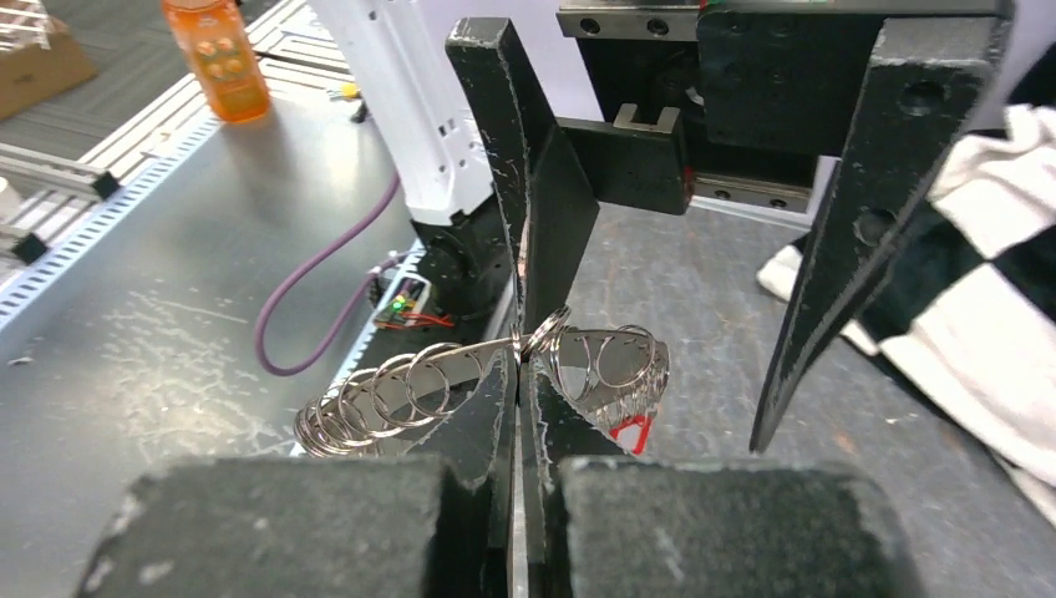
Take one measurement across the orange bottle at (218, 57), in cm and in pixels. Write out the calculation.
Real size ≈ 7.8 cm
Edges: (189, 68), (250, 46)
Size in the image = √((250 - 189)² + (68 - 46)²) = 65 px
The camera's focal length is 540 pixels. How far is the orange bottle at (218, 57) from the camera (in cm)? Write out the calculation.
Depth = focal length · real size / size in the image = 540 · 7.8 / 65 = 64.8 cm
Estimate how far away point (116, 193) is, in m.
0.64
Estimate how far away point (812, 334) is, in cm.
15.0
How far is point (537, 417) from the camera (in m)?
0.10
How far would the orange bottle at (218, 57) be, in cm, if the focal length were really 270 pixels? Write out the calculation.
Depth = focal length · real size / size in the image = 270 · 7.8 / 65 = 32.4 cm
